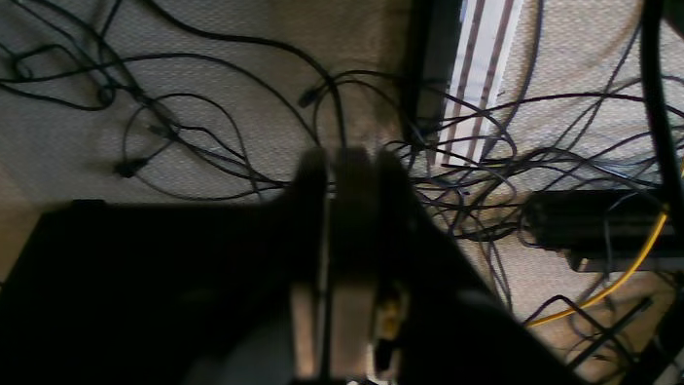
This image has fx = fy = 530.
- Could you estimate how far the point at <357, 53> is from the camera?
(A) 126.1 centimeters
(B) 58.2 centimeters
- (B) 58.2 centimeters
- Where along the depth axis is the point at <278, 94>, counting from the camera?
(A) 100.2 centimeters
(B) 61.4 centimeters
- (B) 61.4 centimeters
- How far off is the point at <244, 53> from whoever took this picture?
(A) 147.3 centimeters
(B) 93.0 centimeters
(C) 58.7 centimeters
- (C) 58.7 centimeters
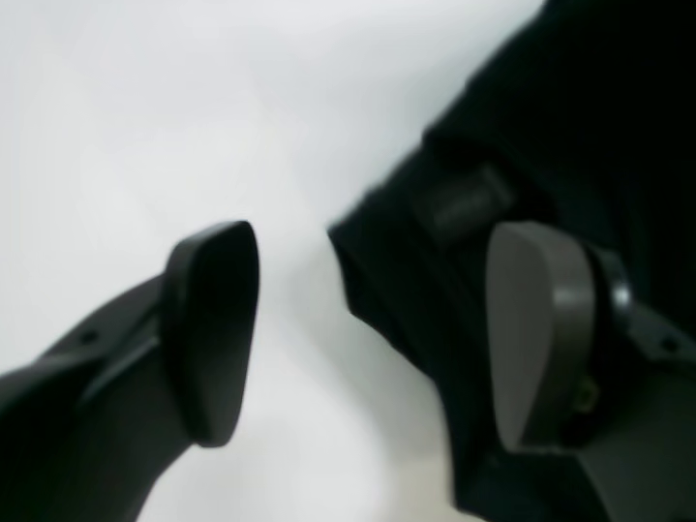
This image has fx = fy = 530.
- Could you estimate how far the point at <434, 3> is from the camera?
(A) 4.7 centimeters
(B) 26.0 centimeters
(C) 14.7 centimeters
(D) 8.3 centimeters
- (B) 26.0 centimeters
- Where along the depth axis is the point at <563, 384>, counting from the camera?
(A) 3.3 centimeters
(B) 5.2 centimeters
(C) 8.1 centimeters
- (C) 8.1 centimeters
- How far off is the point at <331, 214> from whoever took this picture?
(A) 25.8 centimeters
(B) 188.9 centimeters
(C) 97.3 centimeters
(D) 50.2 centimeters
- (A) 25.8 centimeters
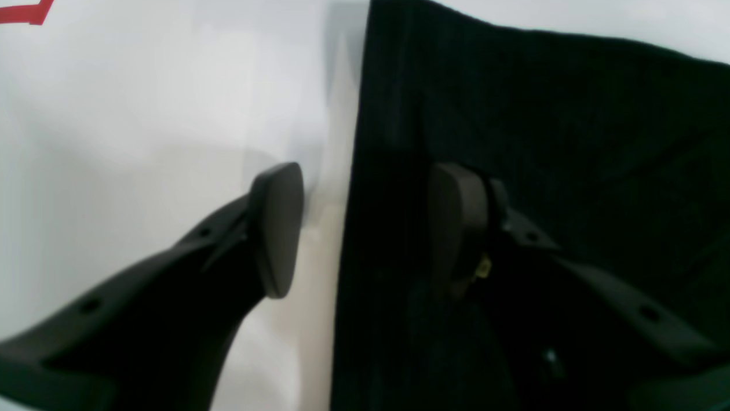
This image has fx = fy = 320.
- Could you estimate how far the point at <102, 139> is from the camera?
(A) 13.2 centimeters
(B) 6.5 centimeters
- (A) 13.2 centimeters
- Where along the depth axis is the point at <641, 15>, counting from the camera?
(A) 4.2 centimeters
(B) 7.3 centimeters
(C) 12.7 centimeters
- (C) 12.7 centimeters
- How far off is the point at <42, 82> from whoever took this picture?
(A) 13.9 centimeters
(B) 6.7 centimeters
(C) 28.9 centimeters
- (A) 13.9 centimeters
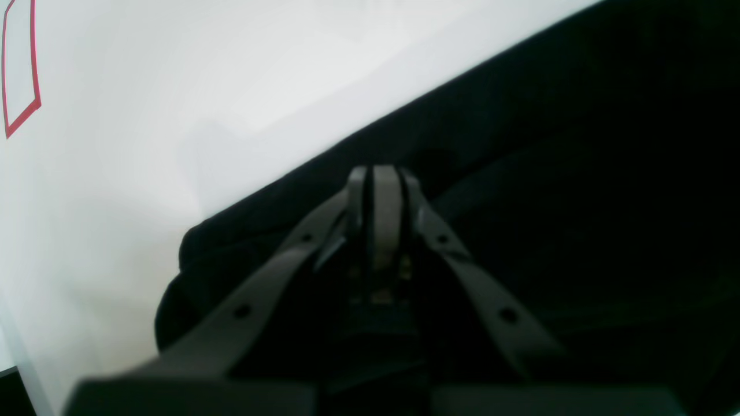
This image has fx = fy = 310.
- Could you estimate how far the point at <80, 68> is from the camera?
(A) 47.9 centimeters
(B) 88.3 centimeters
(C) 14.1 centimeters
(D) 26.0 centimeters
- (D) 26.0 centimeters
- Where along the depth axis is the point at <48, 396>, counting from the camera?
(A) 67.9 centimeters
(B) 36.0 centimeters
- (B) 36.0 centimeters
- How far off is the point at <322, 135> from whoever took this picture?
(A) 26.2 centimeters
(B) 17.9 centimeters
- (B) 17.9 centimeters
